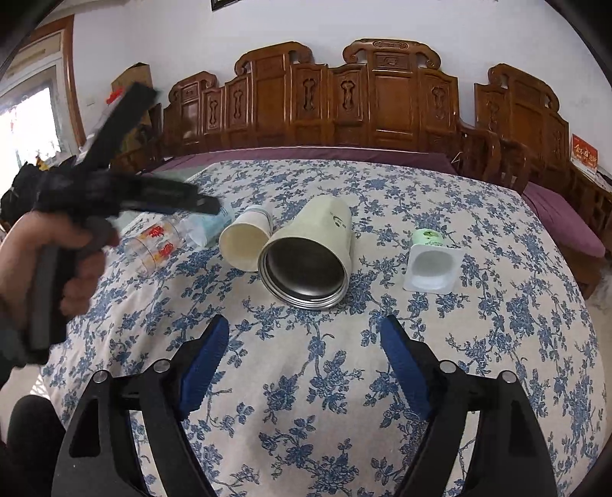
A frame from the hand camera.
Input: Quick one: depth of the point at (x=140, y=281)?
A: 0.22 metres
B: 0.31 metres
Output: B
Input: Calculate the distance from the point at (x=140, y=281) to the point at (x=261, y=67).
A: 0.36 metres
B: 1.42 metres
C: 0.72 metres
Output: B
Input: Depth check: which is nearer the camera, the point at (x=193, y=176) or the point at (x=268, y=68)?
A: the point at (x=268, y=68)
B: the point at (x=193, y=176)
Output: B
Input: How far away from the viewer does the point at (x=236, y=303) sit?
A: 0.11 metres
B: 0.17 metres
C: 0.27 metres
Output: C
Input: What's the camera's distance to the point at (x=261, y=67)?
A: 1.07 metres
B: 0.51 metres
Output: A
